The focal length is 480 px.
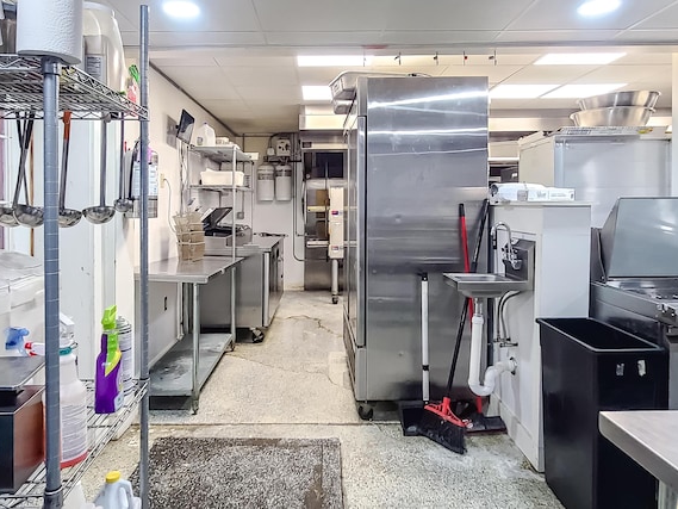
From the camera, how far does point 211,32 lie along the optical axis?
3.30 m

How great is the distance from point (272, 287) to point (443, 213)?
117 inches

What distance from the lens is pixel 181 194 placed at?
508cm

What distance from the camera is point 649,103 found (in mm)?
4301

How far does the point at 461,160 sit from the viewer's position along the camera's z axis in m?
3.16

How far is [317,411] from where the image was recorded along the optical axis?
3.25 meters

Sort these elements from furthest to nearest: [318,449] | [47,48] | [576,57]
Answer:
[576,57], [318,449], [47,48]

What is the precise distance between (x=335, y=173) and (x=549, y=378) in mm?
5965

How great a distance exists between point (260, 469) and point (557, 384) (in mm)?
1513

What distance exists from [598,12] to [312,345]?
3.58 m

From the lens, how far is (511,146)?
6842 mm

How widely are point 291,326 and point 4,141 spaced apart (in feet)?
12.6

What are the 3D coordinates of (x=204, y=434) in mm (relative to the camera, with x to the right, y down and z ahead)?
(-805, 1075, 2878)

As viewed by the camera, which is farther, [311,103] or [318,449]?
[311,103]

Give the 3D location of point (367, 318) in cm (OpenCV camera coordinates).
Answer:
(19, 42, 320)

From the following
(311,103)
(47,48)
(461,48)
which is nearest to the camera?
(47,48)

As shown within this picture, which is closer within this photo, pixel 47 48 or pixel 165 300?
pixel 47 48

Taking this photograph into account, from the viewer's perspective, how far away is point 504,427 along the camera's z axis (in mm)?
2944

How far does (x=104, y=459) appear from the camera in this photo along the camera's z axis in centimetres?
257

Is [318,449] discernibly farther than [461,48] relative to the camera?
No

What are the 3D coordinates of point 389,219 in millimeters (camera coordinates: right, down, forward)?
(324, -224, 3150)

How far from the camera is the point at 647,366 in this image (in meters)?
1.97

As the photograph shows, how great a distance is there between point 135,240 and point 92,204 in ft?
2.68
